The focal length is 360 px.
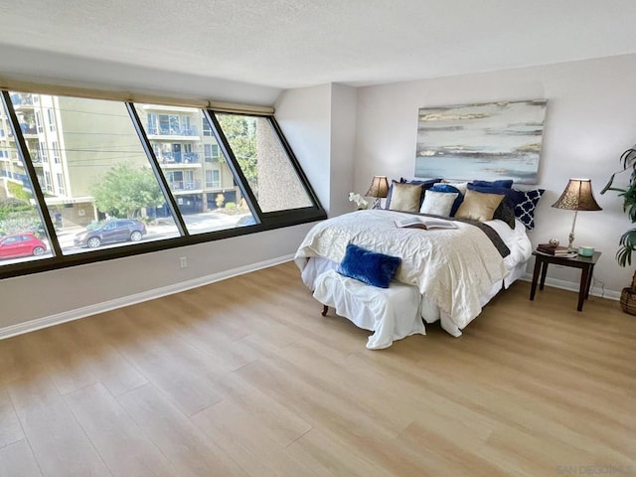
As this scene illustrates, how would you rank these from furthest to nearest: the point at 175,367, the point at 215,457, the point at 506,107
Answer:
the point at 506,107
the point at 175,367
the point at 215,457

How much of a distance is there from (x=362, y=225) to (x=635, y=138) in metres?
2.64

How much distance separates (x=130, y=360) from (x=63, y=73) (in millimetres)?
2718

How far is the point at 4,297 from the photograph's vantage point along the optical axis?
291cm

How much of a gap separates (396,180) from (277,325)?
2.76 meters

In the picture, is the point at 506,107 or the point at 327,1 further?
the point at 506,107

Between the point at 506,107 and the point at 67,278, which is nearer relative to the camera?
the point at 67,278

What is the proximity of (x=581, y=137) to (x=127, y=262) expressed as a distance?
4649 mm

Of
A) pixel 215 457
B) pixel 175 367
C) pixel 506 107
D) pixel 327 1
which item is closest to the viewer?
pixel 215 457

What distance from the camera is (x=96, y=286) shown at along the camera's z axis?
339cm

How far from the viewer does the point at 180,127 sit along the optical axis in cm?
439

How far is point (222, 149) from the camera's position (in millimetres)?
4773

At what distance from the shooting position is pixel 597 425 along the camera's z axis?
78.4 inches

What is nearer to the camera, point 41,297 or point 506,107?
point 41,297

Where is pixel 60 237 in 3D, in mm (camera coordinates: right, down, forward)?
(-2369, -14, 3350)

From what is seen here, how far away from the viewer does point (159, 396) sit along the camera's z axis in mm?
2254

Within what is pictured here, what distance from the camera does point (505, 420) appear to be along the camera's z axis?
2.03m

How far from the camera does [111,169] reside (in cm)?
386

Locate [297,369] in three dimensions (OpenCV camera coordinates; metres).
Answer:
(-0.14, 0.90, 2.52)

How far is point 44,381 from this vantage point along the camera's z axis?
2.39 m

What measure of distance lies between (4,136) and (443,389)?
4125 mm

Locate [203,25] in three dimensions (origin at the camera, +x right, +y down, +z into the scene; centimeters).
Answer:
(-79, -147, 252)

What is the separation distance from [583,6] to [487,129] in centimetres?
199
